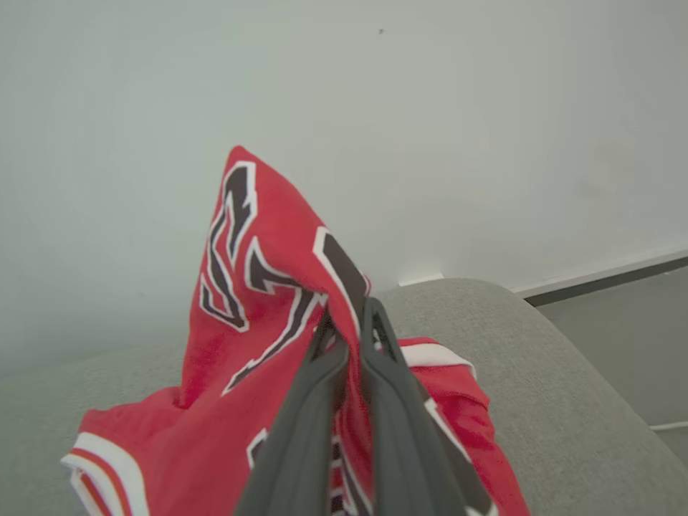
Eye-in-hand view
1. Distance between the pale wall near (473,107) and the point at (428,204) please
About 137 mm apart.
2. How far does the camera sit from the pale wall near (473,107)?
I'd say 457 mm.
3. In this image, is the point at (289,109) over 200 mm away from the camera? (Y/N)
Y
4. Straight-line distance, the point at (54,274) to the point at (16,461)?
Estimated: 323 mm.
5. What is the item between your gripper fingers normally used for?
It is normally worn as clothing.
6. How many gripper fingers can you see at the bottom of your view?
There are two gripper fingers in view.
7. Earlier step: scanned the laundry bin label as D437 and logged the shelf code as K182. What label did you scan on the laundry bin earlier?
The laundry bin label was D437.
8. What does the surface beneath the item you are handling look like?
It is a plain grey surface with a rounded corner.
